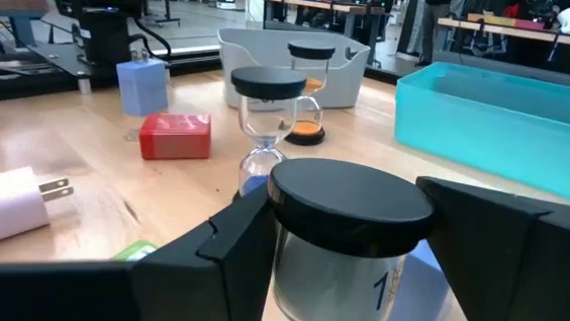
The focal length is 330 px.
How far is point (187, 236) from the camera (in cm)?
6.7
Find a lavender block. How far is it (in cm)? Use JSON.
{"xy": [141, 84], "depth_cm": 35.9}
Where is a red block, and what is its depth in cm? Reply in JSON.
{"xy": [174, 136], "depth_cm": 28.0}
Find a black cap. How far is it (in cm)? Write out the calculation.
Pixel: (344, 199)
Endpoints: (268, 188), (430, 229)
Apparent size = sqrt((430 - 268)**2 + (229 - 188)**2) = 167 px
True size ~ 4.2 cm
Depth = focal length * true size / apparent size = 330 * 4.2 / 167 = 8.3 cm
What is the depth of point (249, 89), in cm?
18.8
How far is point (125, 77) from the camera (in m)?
0.350
